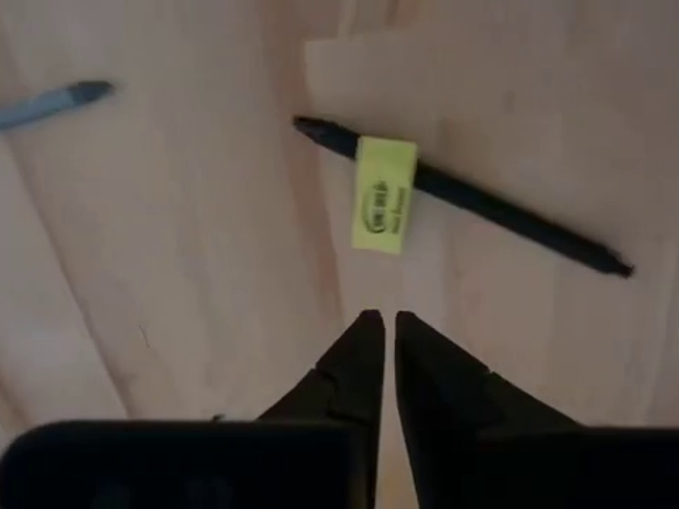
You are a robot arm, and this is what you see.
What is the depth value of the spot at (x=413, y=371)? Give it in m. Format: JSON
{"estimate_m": 0.082}
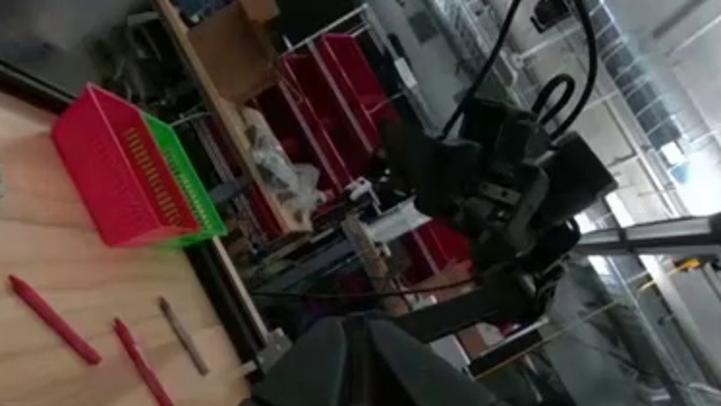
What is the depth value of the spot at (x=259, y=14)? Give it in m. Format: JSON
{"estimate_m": 2.418}
